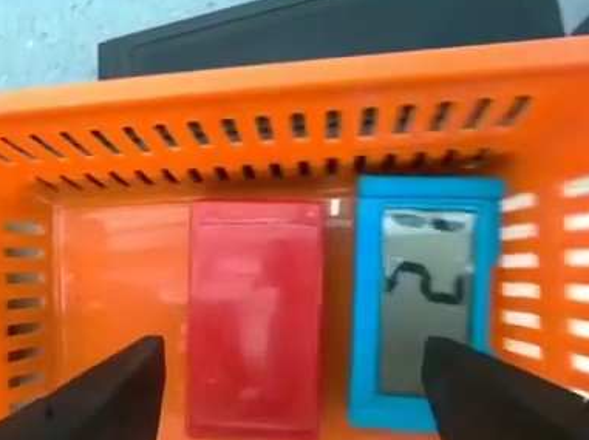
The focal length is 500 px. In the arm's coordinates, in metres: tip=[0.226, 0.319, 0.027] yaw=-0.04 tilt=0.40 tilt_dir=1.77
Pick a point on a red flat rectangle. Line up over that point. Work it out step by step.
Red flat rectangle: at (257, 314)
Spot straight below the gripper: (293, 348)
Error right in the image ~ -0.008 m
Error up in the image ~ 0.008 m
Image right, in the arm's axes = (cos(yaw), sin(yaw)) = (cos(-0.04), sin(-0.04)) = (0.999, -0.040)
Image up, in the arm's axes = (-sin(yaw), cos(yaw)) = (0.040, 0.999)
Move = error right * image right + error up * image up = -0.008 * (0.999, -0.040) + 0.008 * (0.040, 0.999) = (-0.008, 0.008) m
Target = tip + move = (0.226, 0.319) + (-0.008, 0.008) = (0.218, 0.327) m
Distance to move = sqrt((-0.008)**2 + 0.008**2) = 0.011 m
Already lined up (within 0.02 m)? 0.011 < 0.02, so yes
